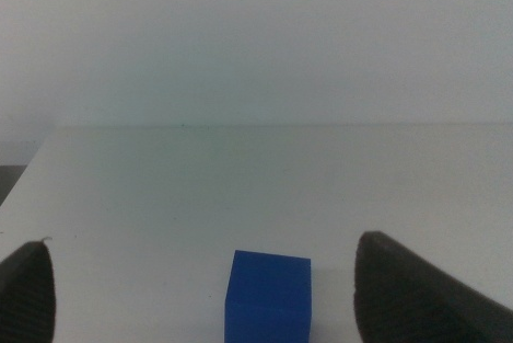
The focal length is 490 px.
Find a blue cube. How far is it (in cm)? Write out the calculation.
Pixel: (269, 289)
Opposite edges: (227, 296), (311, 299)
Span in pixels = sqrt((311 - 227)^2 + (299 - 296)^2) = 84 px
Real span ≈ 4.9 cm
Depth = focal length * real span / span in pixels = 490 * 4.9 / 84 = 28.6 cm
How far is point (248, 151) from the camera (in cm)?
57.5
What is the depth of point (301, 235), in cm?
43.2
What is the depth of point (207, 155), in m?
0.570
